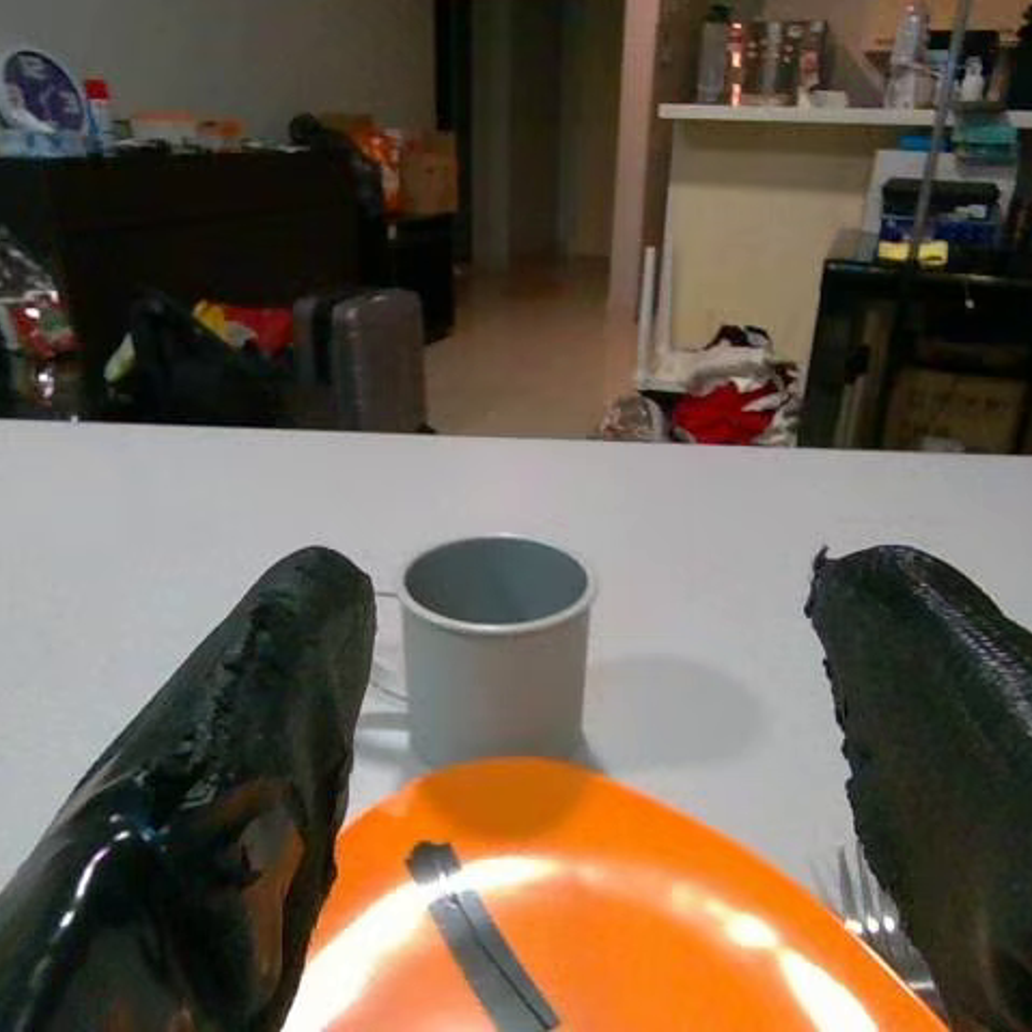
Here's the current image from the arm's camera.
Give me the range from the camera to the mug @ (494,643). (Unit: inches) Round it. Roughly 13 in from the viewpoint.
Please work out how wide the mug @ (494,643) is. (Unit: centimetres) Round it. Maybe 7 cm.
